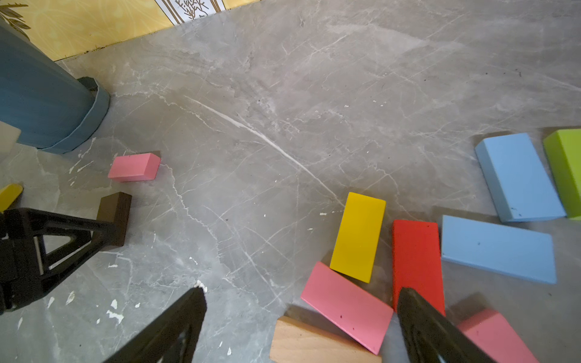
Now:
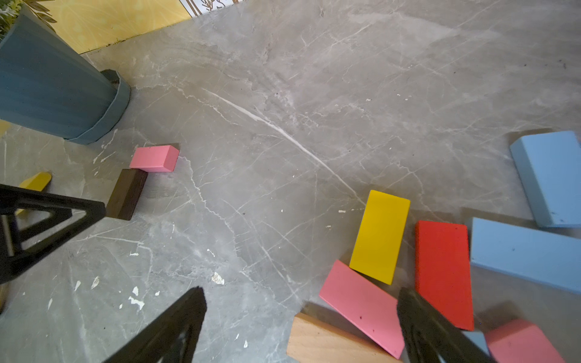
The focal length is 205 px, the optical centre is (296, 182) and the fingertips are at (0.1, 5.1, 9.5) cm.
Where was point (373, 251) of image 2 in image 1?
[352, 251]
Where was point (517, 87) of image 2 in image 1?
[480, 94]
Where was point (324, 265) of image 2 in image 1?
[306, 267]
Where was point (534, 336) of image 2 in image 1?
[499, 323]
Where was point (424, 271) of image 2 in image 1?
[400, 268]
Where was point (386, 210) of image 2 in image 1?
[364, 211]
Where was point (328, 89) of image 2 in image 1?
[309, 96]
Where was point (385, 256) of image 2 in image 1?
[363, 255]
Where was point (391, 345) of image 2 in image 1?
[370, 341]
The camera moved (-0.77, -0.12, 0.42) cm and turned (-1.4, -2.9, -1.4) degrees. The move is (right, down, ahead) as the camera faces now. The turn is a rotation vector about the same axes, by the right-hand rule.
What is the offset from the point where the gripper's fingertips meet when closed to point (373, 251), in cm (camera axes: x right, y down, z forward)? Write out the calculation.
Same point in image 1: (352, 251)
Lens distortion: small
With the camera's turn undone = (352, 251) rotated by (1.4, 2.9, 1.4) degrees = (361, 248)
Parallax in x = 361 - 373 = -12 px
Pixels from centre = 361 - 296 = 65 px
Depth = (focal length * move right - pixels from centre * move ahead) / parallax = (205 * (-0.77) - 65 * 0.42) / (-12) = (-157.85 - 27.3) / (-12) = -185.15 / (-12) = 15.4 cm
Right of the camera: about 5.8 cm
Down from the camera: about 4.8 cm
From the fingertips = (right, down, depth) - fingertips = (5.8, 4.8, 15.4) - (0.1, 5.1, 9.5) = (5.7, -0.3, 5.9) cm
Would the fingertips close on that exact spot? no
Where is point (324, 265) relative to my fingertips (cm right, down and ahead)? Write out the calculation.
Same point in image 1: (306, 267)
Lens distortion: small
With the camera's turn undone = (306, 267) rotated by (1.4, 2.9, 1.4) degrees = (314, 262)
Parallax in x = 314 - 324 = -10 px
Pixels from centre = 314 - 296 = 18 px
Depth = (focal length * move right - pixels from centre * move ahead) / parallax = (205 * (-0.77) - 18 * 0.42) / (-10) = (-157.85 - 7.56) / (-10) = -165.41 / (-10) = 16.5 cm
Right of the camera: about 2.2 cm
Down from the camera: about 6.3 cm
From the fingertips = (right, down, depth) - fingertips = (2.2, 6.3, 16.5) - (0.1, 5.1, 9.5) = (2.1, 1.2, 7.0) cm
Would the fingertips close on that exact spot? no
